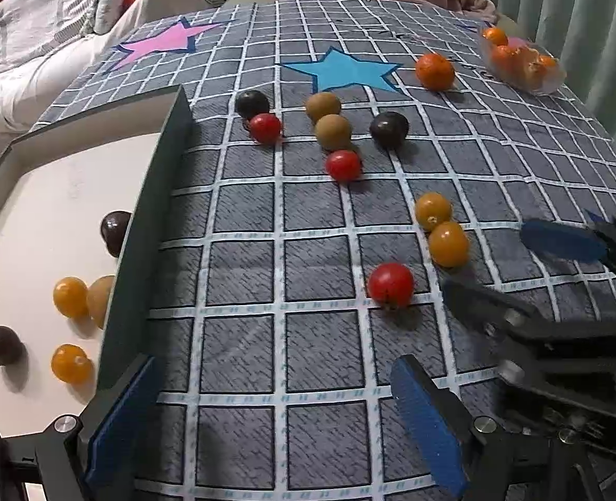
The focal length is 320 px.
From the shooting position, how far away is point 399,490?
0.336 ft

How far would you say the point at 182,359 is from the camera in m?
0.136

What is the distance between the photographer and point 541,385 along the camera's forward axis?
0.260 feet

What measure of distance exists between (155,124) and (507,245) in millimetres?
277

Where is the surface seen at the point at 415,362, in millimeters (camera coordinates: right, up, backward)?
(40, -40, -107)

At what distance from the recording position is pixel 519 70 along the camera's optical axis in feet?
0.897

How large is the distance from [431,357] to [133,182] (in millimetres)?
217

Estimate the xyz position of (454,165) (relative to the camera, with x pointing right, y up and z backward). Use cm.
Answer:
(10.5, 6.1, -20.7)

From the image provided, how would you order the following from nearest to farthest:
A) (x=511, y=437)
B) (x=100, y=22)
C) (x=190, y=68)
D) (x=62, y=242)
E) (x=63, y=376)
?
(x=511, y=437)
(x=63, y=376)
(x=62, y=242)
(x=190, y=68)
(x=100, y=22)

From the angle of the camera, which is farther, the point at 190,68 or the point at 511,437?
the point at 190,68

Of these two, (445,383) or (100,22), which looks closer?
(445,383)

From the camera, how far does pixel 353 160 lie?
0.615ft

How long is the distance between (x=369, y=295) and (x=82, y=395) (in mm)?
154

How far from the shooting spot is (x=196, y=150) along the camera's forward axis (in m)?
0.220

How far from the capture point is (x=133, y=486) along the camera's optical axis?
0.098 metres

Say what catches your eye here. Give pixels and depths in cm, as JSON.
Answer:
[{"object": "dark-walled tray", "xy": [146, 204], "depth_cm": 15.4}, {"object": "checked grey tablecloth", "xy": [250, 236], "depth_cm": 17.4}]

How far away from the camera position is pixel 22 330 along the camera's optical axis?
13.6cm

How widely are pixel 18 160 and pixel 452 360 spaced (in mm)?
405
